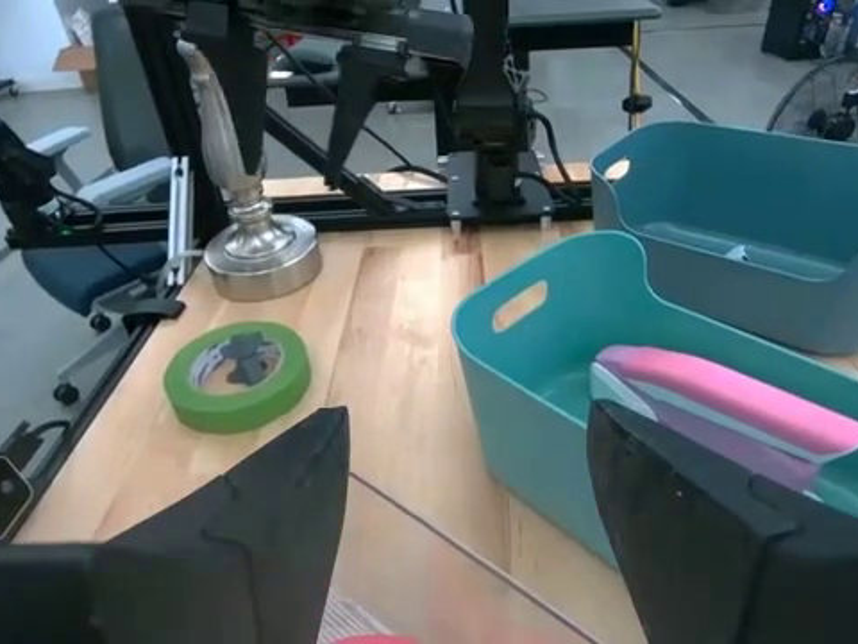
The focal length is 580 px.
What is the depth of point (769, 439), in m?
0.336
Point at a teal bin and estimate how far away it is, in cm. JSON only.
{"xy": [790, 226], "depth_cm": 57.8}
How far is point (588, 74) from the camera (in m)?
4.079
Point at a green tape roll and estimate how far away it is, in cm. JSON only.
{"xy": [218, 412], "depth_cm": 44.9}
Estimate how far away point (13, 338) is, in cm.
212.9
